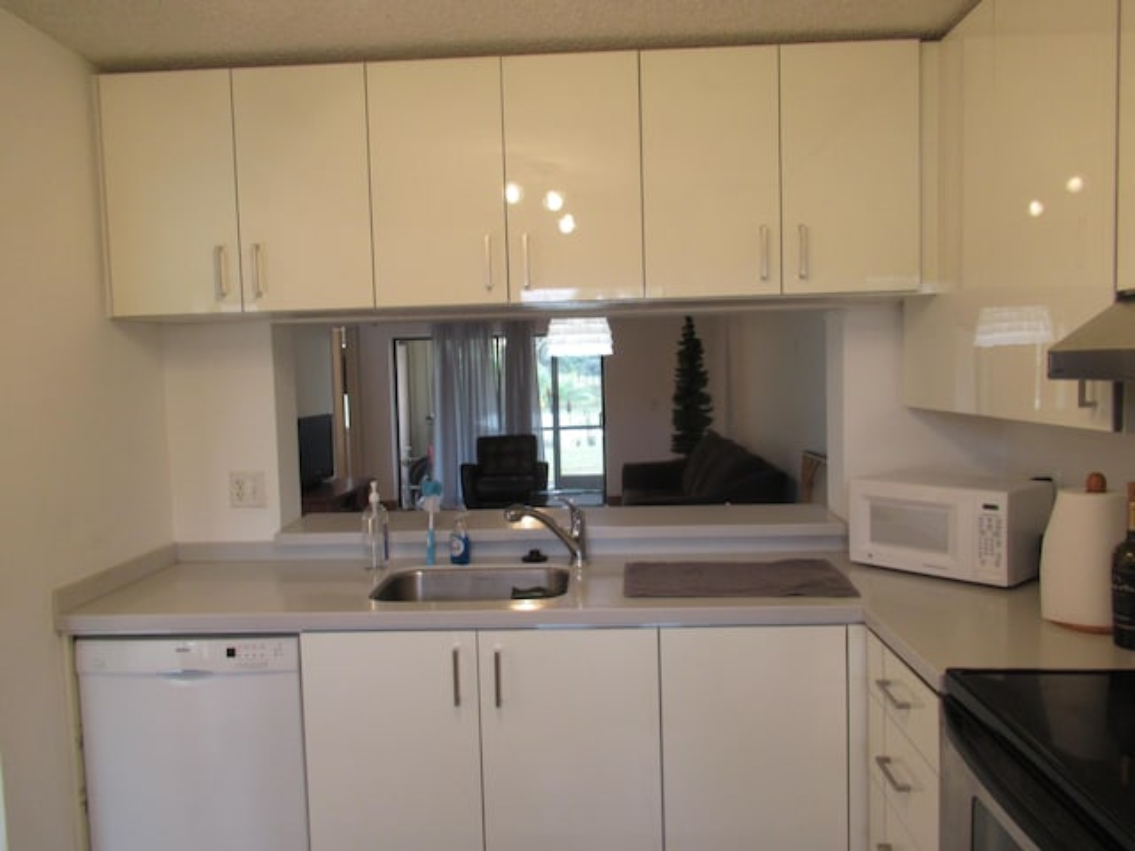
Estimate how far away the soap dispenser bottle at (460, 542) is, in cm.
217.2
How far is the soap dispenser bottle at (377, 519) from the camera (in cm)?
218.6
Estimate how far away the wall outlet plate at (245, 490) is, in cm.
230.1
